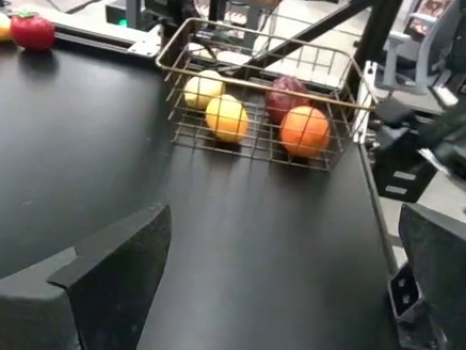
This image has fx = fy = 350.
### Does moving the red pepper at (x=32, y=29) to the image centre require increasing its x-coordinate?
yes

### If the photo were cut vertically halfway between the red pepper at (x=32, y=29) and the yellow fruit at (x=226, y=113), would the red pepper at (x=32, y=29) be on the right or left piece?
left

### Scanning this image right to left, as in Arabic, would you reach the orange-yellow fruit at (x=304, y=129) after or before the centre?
before

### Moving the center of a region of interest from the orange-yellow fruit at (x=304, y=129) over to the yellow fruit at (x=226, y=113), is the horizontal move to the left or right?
left

